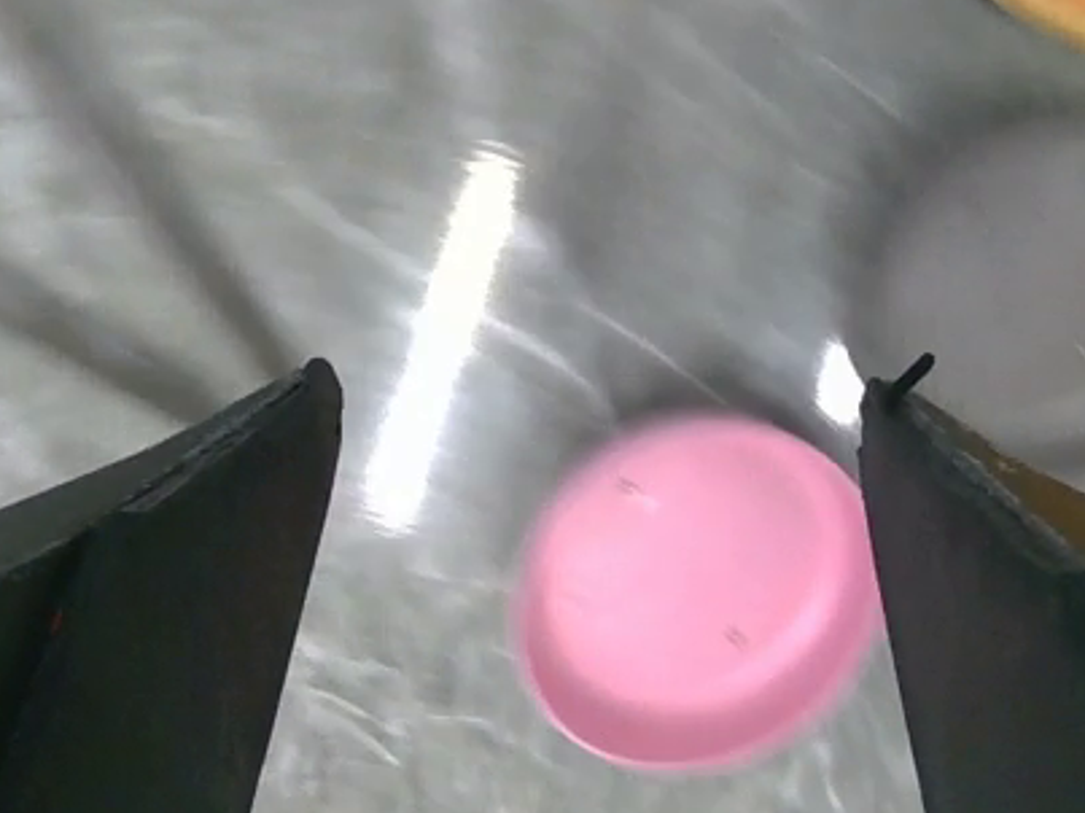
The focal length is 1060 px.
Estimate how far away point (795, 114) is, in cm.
32.2
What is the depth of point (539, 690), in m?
0.302
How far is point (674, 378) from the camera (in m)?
0.331
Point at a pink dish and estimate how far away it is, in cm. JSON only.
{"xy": [701, 607], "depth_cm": 33.3}
